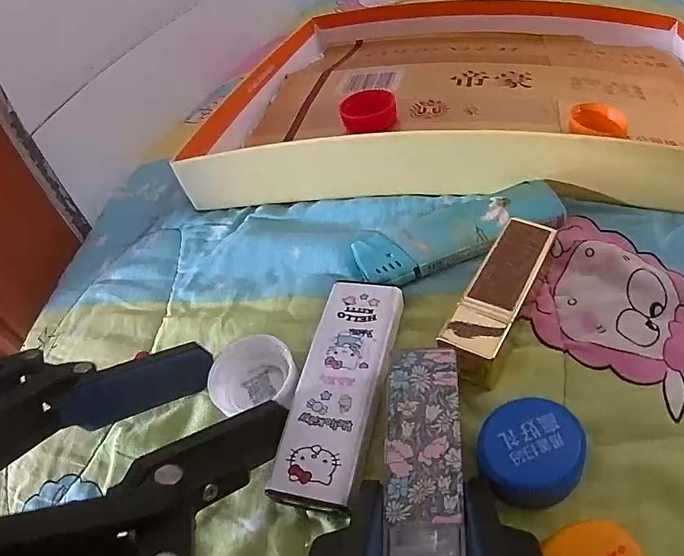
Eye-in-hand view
The distance separating the orange cap at <597, 120> and the pale blue wrapped bottle at <455, 237> is roughly 11.6 centimetres.
From the viewpoint of this photo, the gold box at <497, 305> is 13.6 centimetres away.
The scene depth at the pale blue wrapped bottle at <455, 237> is 17.2 centimetres.
Between the red cap at <367, 111> and the blue bottle cap at <532, 443>, the object deeper in the scene is the red cap.
